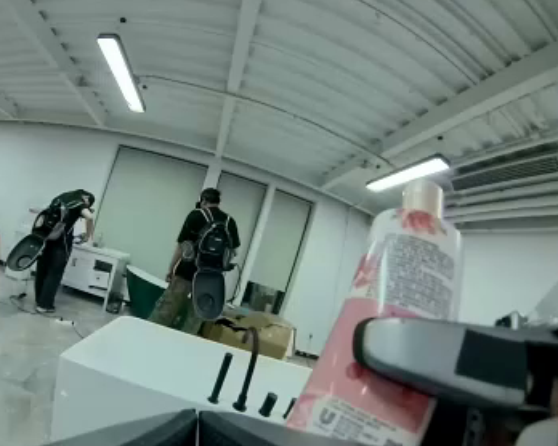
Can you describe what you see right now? I see my gripper holding a pink and white bottle in a white room, with a white tub in front of me and two people in dark clothes wearing backpacks further back.
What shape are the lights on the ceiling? The ceiling lights are long, narrow rectangles.
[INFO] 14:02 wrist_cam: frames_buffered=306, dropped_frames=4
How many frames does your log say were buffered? 306 frames
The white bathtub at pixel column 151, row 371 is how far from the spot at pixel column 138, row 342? 0.29 metres
